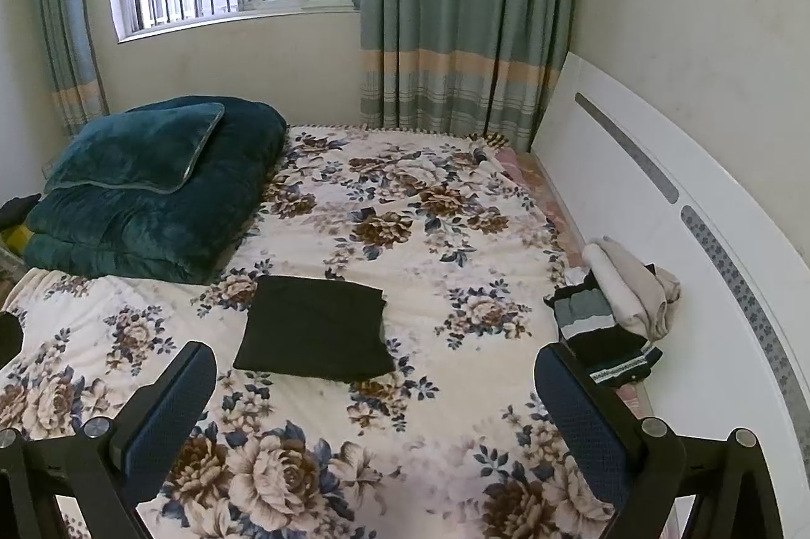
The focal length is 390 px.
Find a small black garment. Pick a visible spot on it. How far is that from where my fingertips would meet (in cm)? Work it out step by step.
Where the fingertips would meet: pixel (375, 339), depth ≈ 12.9 cm
Small black garment: pixel (307, 327), depth ≈ 78.1 cm
Ahead = object depth - fingertip depth = 78.1 - 12.9 = 65.2 cm
Right of the fingertips ≈ -13.6 cm
Down from the fingertips ≈ 15.9 cm
Distance = √(ahead² + right² + down²) = √(65.2² + (-13.6)² + 15.9²) = 68.5 cm
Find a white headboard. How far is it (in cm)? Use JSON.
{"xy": [613, 145], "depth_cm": 94.8}
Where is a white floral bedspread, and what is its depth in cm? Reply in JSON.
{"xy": [427, 489], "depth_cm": 53.7}
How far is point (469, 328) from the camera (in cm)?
79.4
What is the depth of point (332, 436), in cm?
61.7
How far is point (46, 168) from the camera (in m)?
1.696
